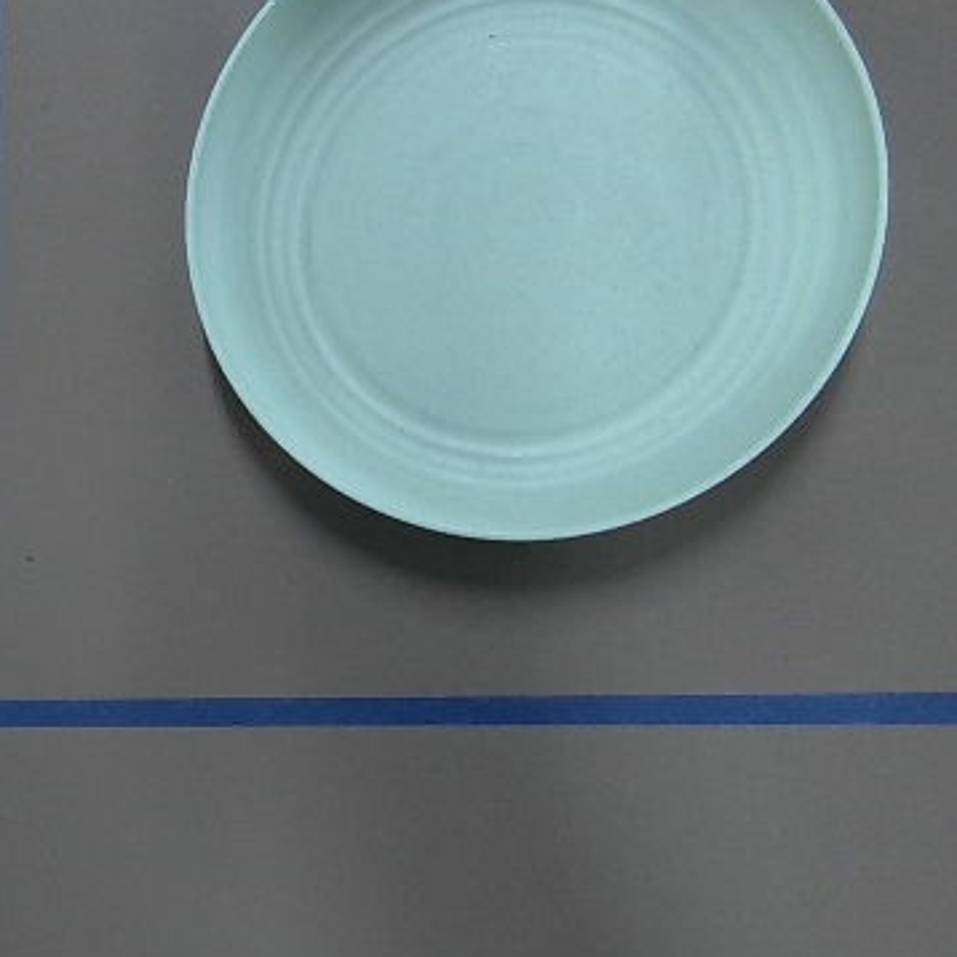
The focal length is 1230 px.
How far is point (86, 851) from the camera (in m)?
0.456
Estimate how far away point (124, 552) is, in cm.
46.2
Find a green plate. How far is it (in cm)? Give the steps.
Pixel: (541, 204)
Opposite edges: (185, 211), (886, 211)
Span in pixels = 886 - 185 = 701 px
True span: about 23.2 cm
Depth = focal length * true span / span in pixels = 1230 * 23.2 / 701 = 40.7 cm
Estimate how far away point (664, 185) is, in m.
0.430
